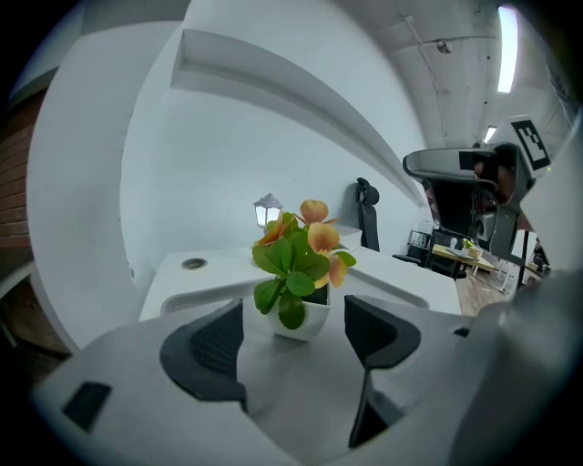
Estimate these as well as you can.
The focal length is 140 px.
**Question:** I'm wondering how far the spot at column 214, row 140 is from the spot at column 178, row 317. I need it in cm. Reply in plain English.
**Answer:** The direct distance between the spot at column 178, row 317 and the spot at column 214, row 140 works out to 53.4 centimeters.

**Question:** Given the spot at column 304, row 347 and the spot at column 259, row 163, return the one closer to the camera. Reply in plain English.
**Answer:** Of the spot at column 304, row 347 and the spot at column 259, row 163, the one in front from the camera's view is the spot at column 304, row 347.

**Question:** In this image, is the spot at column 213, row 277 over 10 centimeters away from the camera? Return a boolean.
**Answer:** true

